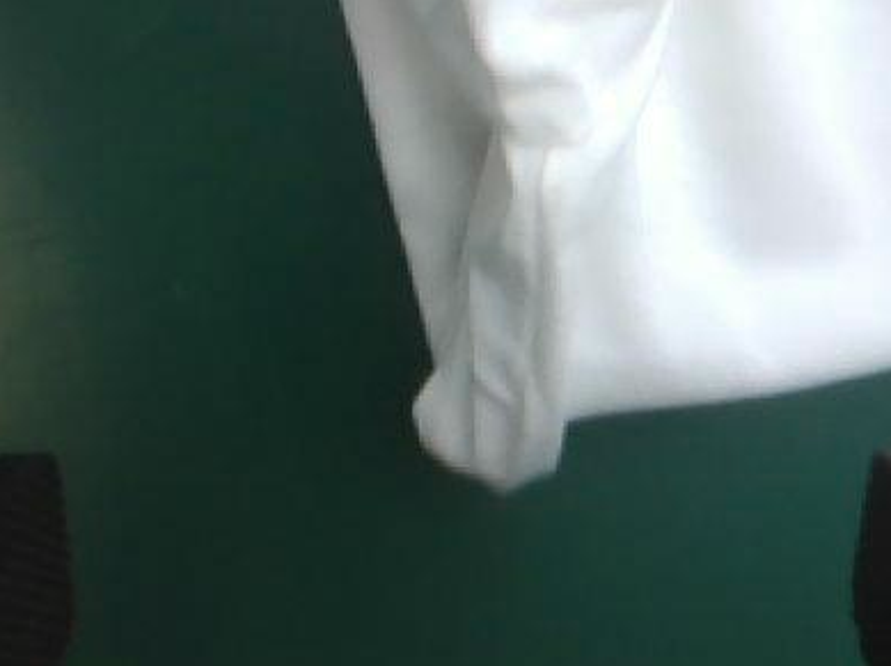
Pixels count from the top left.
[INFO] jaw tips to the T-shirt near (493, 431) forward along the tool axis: 49 mm
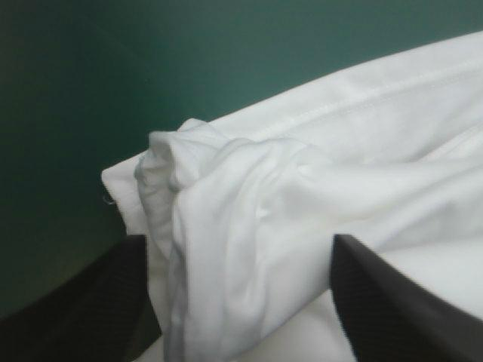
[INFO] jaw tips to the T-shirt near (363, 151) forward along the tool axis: 79 mm
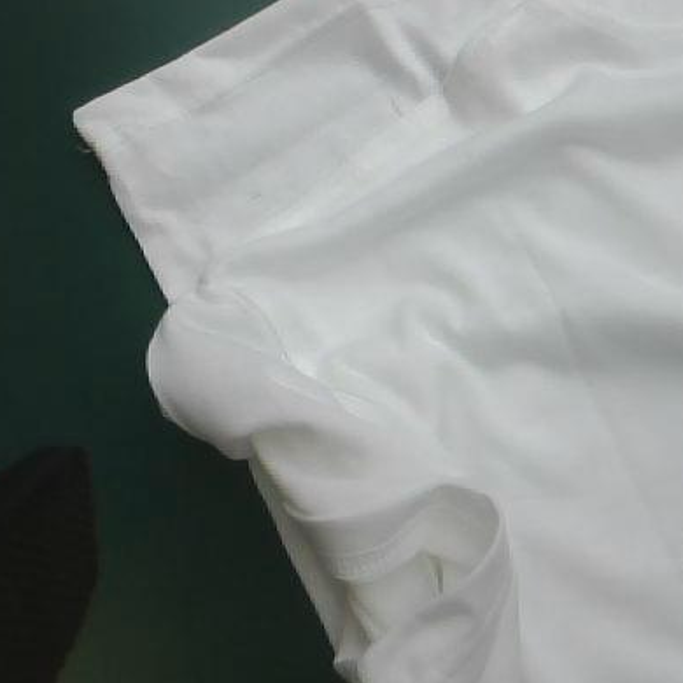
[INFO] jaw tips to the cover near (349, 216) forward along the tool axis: 221 mm
